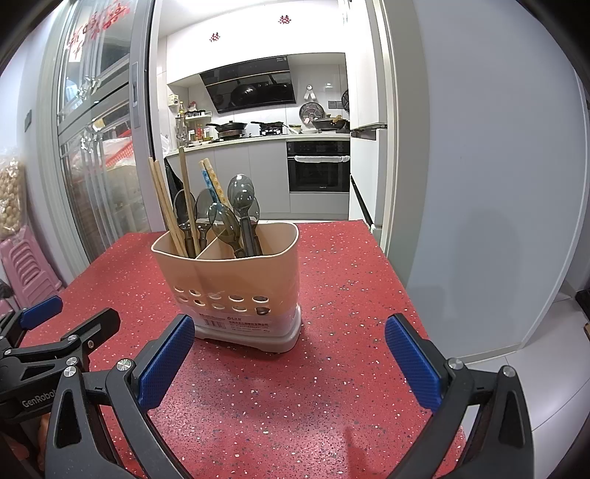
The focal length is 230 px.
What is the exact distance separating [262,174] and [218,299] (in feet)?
6.16

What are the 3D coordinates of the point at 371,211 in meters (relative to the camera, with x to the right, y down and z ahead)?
(0.248, -0.122, 0.645)

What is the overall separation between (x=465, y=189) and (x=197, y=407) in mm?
591

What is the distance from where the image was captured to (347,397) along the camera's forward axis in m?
0.19

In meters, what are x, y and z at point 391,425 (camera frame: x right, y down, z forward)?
(0.098, 0.165, 0.153)

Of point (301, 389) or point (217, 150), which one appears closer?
point (301, 389)

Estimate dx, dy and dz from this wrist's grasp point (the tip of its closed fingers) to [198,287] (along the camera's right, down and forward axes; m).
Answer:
(-0.093, 0.000, 0.089)

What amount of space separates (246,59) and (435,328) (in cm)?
235.1

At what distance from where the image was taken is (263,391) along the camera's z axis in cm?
20.4

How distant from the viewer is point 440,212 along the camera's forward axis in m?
0.41

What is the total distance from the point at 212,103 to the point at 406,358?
275.3cm

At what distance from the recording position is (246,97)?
1.99m

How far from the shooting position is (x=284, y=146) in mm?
1791

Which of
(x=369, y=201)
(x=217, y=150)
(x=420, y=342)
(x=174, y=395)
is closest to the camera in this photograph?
(x=420, y=342)

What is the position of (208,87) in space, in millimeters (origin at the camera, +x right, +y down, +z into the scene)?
(-850, -1730, 1815)

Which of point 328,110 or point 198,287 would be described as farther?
point 328,110

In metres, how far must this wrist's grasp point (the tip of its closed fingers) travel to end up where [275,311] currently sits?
0.10

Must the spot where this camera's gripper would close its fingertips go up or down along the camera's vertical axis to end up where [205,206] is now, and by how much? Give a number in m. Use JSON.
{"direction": "up", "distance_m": 0.092}

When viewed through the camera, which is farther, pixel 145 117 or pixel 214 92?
pixel 214 92

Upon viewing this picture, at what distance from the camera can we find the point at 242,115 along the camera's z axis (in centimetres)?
210.8

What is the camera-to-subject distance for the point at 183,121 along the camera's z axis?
198.9 centimetres

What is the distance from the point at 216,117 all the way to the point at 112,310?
2.65 meters

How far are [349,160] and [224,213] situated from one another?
177.5 centimetres

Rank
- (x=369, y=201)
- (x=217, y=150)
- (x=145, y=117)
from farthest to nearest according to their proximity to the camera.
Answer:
(x=217, y=150) > (x=369, y=201) > (x=145, y=117)

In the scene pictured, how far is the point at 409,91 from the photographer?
301 mm

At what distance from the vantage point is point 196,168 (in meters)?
2.01

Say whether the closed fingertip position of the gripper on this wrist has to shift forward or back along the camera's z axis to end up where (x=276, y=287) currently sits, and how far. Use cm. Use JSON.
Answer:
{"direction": "forward", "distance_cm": 7.9}
